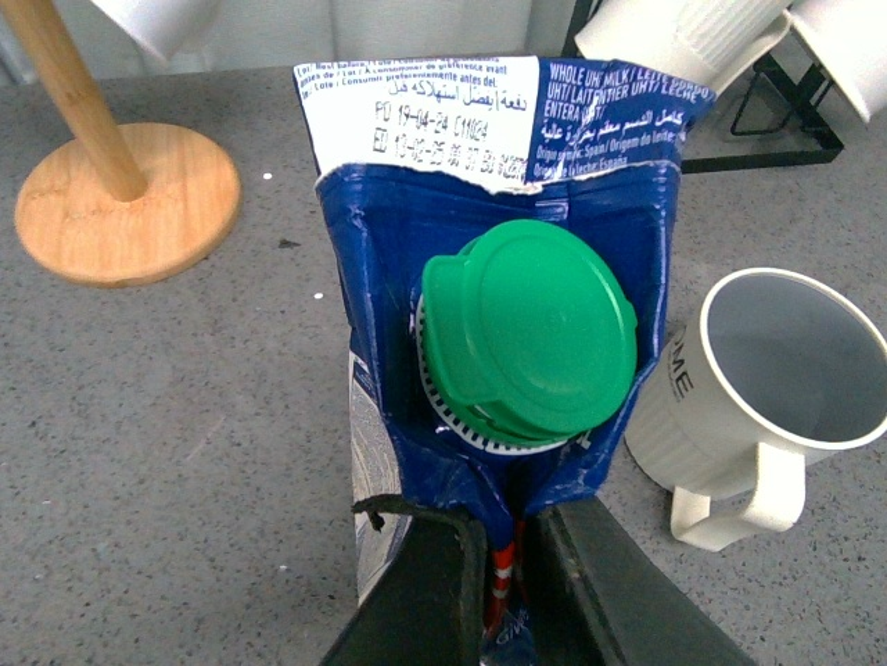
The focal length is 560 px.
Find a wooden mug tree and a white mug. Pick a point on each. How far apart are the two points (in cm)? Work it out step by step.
Wooden mug tree: at (130, 201), depth ≈ 33.7 cm
White mug: at (771, 382), depth ≈ 27.8 cm
Gap in the image plane ≈ 37.3 cm
Depth gap = 33.7 − 27.8 = 5.9 cm
Straight-line distance = √(gap in the image plane² + depth gap²) = √(37.3² + 5.9²) = 37.8 cm
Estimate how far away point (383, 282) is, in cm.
7.5
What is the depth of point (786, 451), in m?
0.21
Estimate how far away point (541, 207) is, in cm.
8.7
